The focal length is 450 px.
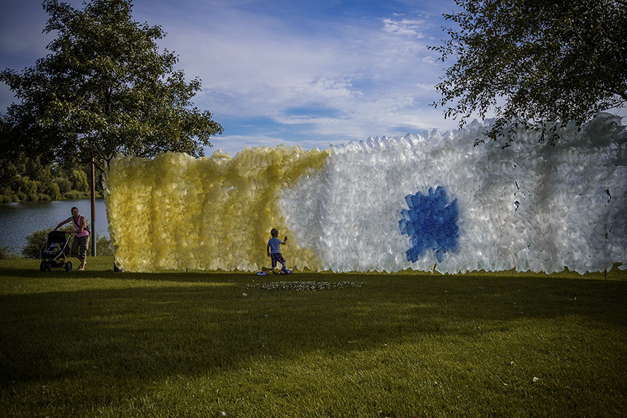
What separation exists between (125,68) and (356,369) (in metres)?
12.2

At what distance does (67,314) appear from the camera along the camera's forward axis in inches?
257

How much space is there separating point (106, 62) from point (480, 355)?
12293mm

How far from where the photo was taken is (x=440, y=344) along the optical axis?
4.71 m

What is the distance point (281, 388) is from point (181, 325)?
2503mm

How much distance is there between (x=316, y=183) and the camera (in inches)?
406

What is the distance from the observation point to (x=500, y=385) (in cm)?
364

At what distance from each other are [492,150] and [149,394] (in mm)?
7767

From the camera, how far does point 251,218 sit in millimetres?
10703

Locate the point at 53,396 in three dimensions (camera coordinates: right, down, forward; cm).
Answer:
(-210, 152, 365)

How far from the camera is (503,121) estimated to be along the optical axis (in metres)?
8.79

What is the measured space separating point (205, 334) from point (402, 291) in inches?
157

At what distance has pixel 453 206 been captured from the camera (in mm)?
9219

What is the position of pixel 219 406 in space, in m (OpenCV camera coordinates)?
(-0.71, 1.49, 3.39)

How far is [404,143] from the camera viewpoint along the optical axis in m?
9.74

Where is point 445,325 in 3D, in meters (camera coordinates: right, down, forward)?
(1.60, 1.41, 5.47)

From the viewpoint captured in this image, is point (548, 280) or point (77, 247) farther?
point (77, 247)

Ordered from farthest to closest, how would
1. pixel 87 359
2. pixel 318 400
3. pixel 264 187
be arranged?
1. pixel 264 187
2. pixel 87 359
3. pixel 318 400

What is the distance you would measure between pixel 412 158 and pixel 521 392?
21.9 feet

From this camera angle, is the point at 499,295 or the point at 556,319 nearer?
the point at 556,319

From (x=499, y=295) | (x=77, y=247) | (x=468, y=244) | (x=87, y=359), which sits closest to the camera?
(x=87, y=359)

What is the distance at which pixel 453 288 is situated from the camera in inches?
329
